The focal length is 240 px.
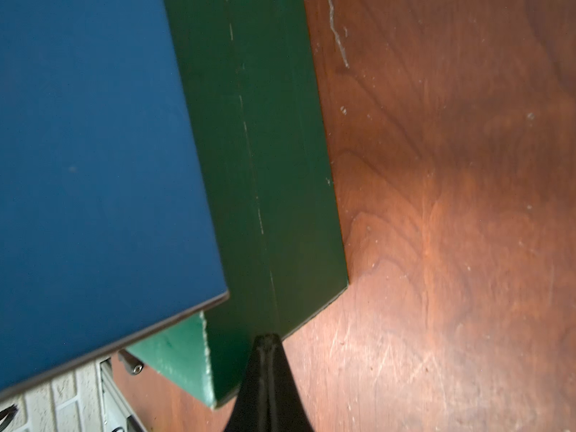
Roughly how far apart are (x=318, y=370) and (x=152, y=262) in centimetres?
17.5

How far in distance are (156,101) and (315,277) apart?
4.35 inches

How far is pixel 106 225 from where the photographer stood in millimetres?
59

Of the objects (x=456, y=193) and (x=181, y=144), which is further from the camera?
(x=456, y=193)

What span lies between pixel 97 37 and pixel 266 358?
0.102m

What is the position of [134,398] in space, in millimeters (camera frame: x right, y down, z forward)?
(-314, 347, 475)

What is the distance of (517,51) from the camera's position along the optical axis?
4.48 inches

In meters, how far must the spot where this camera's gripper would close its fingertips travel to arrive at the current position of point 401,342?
0.099

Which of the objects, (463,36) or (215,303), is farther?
(463,36)

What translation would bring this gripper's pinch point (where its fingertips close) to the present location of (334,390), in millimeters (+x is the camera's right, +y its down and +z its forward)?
(41, 73, 92)

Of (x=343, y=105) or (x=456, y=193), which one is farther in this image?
(x=343, y=105)

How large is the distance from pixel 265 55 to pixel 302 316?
12.7cm

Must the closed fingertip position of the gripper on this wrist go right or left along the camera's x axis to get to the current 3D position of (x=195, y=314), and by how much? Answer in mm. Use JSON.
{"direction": "left", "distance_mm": 23}

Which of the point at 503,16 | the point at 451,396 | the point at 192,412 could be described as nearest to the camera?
the point at 503,16

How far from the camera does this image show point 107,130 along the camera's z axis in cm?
6.0

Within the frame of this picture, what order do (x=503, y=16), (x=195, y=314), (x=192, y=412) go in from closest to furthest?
(x=195, y=314) < (x=503, y=16) < (x=192, y=412)

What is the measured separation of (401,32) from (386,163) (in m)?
0.067

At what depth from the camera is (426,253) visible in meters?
0.142

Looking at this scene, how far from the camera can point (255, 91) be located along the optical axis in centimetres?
11.4

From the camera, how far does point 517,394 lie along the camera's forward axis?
127 mm

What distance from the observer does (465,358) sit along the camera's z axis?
13.7 centimetres

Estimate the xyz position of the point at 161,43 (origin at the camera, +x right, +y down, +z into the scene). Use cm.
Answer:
(-4.1, -5.2, 7.4)

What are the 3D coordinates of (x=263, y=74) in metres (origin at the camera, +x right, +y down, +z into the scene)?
(-0.013, -0.066, 0.121)

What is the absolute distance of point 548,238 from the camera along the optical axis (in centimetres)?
11.5

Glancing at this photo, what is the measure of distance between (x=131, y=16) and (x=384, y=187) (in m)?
0.140

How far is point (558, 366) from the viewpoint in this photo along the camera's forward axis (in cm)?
11.8

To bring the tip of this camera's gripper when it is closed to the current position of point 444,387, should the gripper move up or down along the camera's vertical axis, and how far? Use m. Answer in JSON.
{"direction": "down", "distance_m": 0.041}
